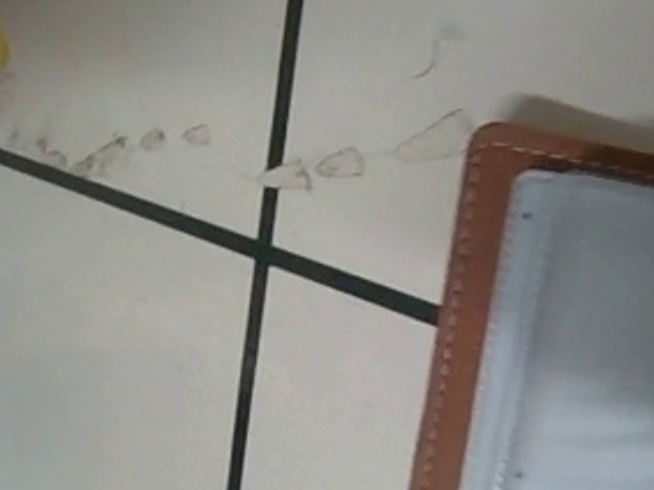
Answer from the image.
Input: Next: the spot at (x=604, y=151) or the spot at (x=352, y=458), which is closer to the camera?
Output: the spot at (x=604, y=151)
Input: Next: the spot at (x=310, y=146) or the spot at (x=625, y=181), which is closer to the camera?
Output: the spot at (x=625, y=181)
Input: Next: the spot at (x=474, y=176) or the spot at (x=287, y=79), which is closer to the camera?
Output: the spot at (x=474, y=176)
Input: Say how far the spot at (x=352, y=458) is from the spot at (x=474, y=176).
Output: 62 mm
